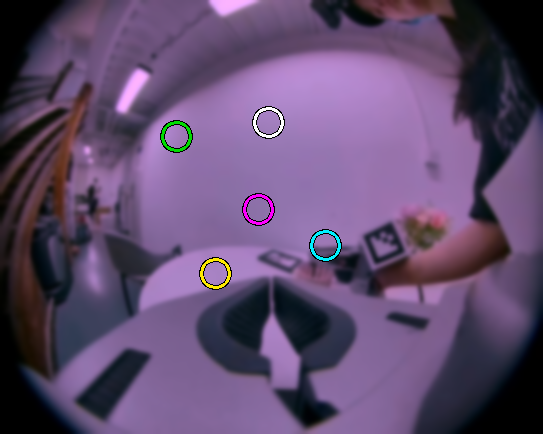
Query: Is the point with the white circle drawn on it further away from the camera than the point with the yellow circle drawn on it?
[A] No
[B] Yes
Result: B
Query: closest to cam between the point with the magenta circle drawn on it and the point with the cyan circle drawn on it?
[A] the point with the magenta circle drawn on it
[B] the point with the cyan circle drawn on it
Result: B
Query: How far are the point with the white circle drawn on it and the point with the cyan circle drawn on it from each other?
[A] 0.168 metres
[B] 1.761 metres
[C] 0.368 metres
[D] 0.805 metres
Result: D
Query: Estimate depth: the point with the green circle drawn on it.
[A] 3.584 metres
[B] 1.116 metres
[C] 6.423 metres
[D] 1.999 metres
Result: B
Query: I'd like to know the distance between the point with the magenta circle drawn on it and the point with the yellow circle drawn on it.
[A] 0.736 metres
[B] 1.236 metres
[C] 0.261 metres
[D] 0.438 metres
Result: D
